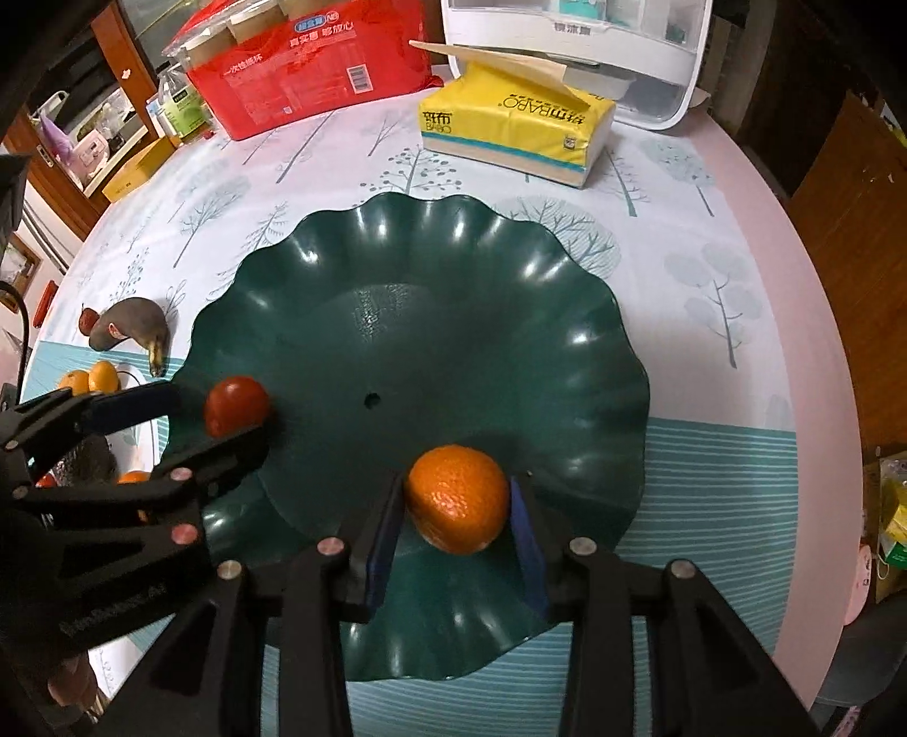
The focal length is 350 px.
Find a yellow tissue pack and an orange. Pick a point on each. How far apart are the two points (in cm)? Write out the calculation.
Yellow tissue pack: pixel (511, 113), depth ≈ 17.3 cm
Orange: pixel (458, 495), depth ≈ 10.3 cm
Offset in the image plane ≈ 21.8 cm
Depth offset = 17.3 − 10.3 = 7.0 cm
Straight-line distance = √(offset in the image plane² + depth offset²) = √(21.8² + 7.0²) = 22.9 cm
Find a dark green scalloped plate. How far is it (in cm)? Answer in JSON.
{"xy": [401, 326], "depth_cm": 16.8}
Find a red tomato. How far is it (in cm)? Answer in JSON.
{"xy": [237, 402], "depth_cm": 13.7}
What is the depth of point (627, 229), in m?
0.190
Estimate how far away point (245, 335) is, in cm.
17.0
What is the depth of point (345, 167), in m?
0.238
